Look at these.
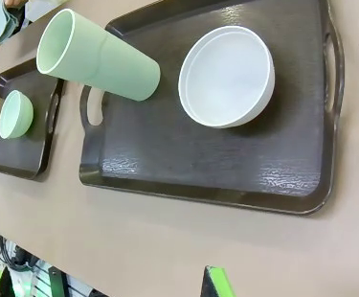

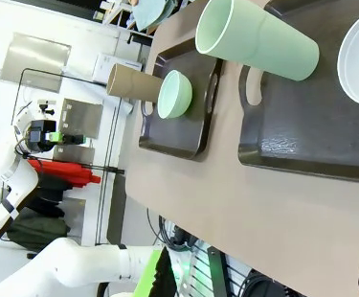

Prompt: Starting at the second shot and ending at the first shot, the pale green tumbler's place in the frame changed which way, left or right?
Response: left

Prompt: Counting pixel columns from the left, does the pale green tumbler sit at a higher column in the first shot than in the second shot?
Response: no

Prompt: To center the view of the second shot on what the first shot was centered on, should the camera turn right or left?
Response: right

